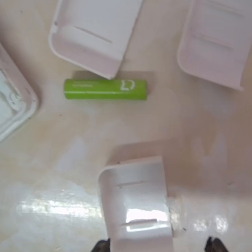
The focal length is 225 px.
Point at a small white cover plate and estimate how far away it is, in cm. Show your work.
Pixel: (136, 208)
Opposite edges: (103, 215), (168, 206)
Apparent size = sqrt((168 - 103)**2 + (215 - 206)**2) = 66 px
True size ~ 3.9 cm
Distance = focal length * true size / apparent size = 225 * 3.9 / 66 = 13.3 cm
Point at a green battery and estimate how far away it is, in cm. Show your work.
Pixel: (104, 90)
Opposite edges: (63, 88), (146, 89)
Apparent size = sqrt((146 - 63)**2 + (89 - 88)**2) = 83 px
True size ~ 4.3 cm
Distance = focal length * true size / apparent size = 225 * 4.3 / 83 = 11.7 cm
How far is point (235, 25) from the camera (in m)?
0.117
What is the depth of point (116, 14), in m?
0.115
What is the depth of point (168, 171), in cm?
13.1
